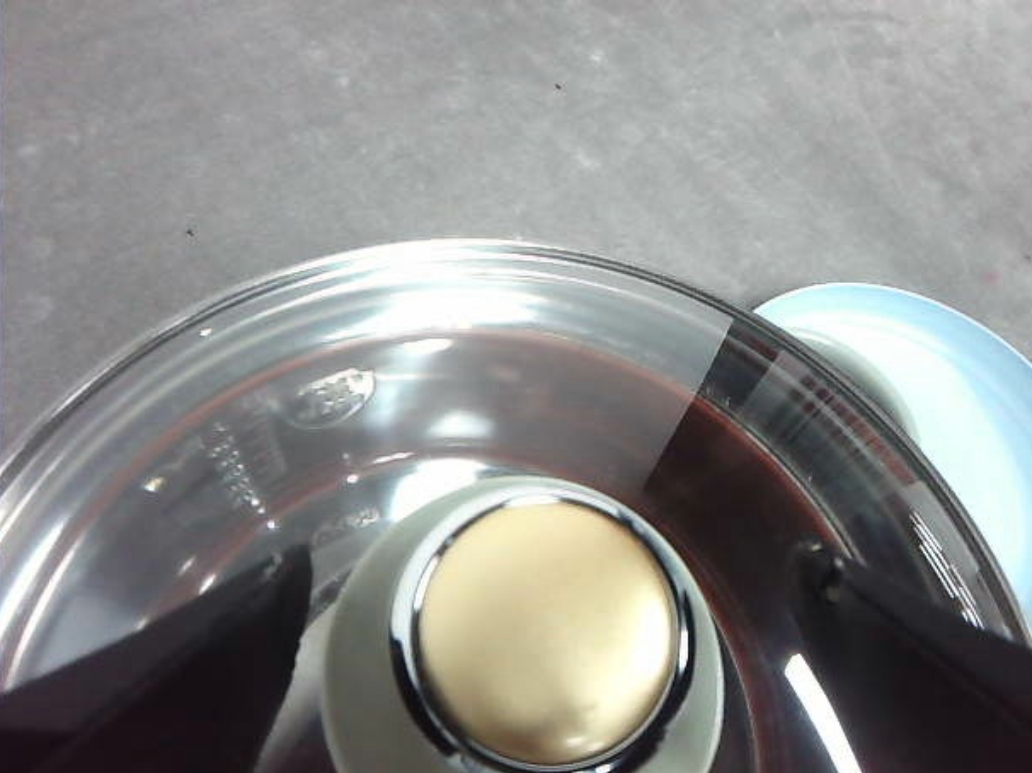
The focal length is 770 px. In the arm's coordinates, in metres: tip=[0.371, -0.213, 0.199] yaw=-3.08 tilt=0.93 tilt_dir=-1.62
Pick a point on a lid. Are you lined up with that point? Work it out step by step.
Lid: pixel (489, 523)
Going straight down, the gripper lands at: (552, 566)
Error right in the picture ≈ -0.012 m
Error up in the picture ≈ 0.001 m
Picture right, in the arm's axes = (cos(yaw), sin(yaw)) = (cos(-3.08), sin(-3.08)) = (-0.998, -0.062)
Picture up, in the arm's axes = (-sin(yaw), cos(yaw)) = (0.062, -0.998)
Move = error right × picture right + error up × picture up = -0.012 × (-0.998, -0.062) + 0.001 × (0.062, -0.998) = (0.012, 0.000) m
New position = tip + move = (0.371, -0.213) + (0.012, 0.000) = (0.383, -0.213) m
Distance to move = √(0.012² + 0.000²) = 0.012 m
Lined up (within 0.02 m)? 0.012 < 0.02, so yes
